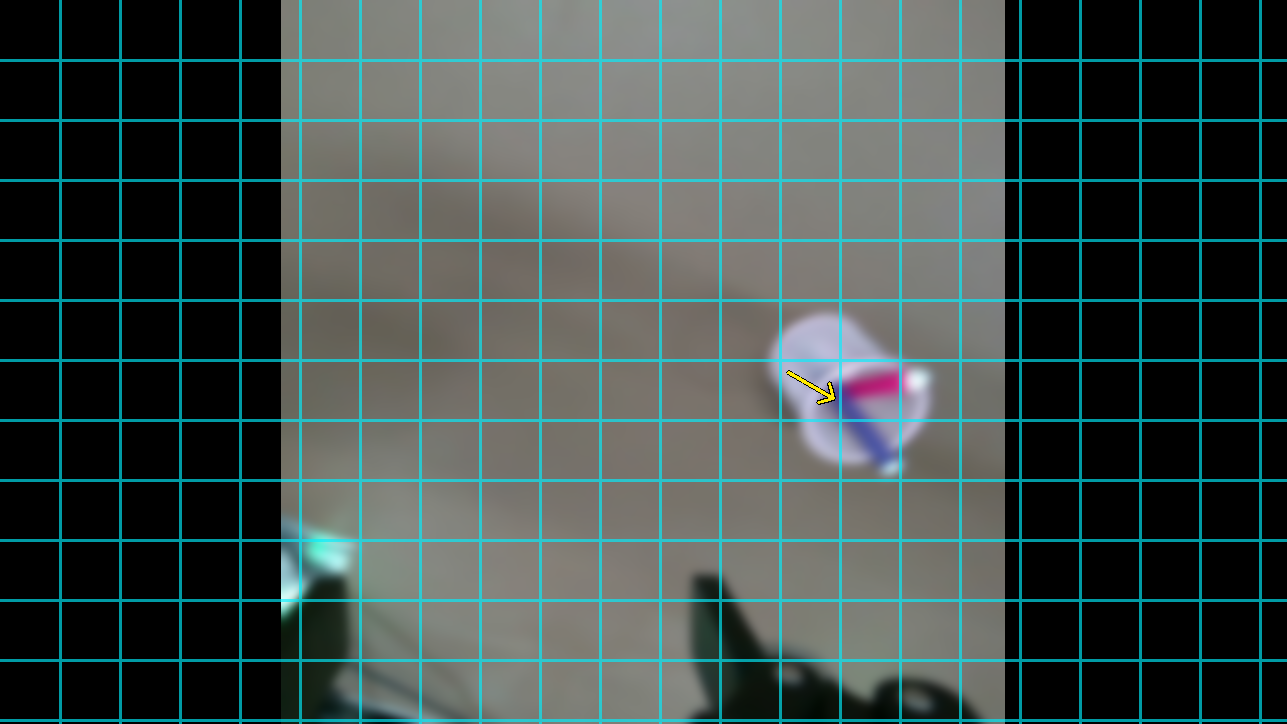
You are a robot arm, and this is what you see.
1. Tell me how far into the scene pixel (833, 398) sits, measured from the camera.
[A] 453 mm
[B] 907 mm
A
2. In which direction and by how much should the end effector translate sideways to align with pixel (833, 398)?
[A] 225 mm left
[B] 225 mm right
B
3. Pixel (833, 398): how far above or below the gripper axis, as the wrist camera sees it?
13 mm up
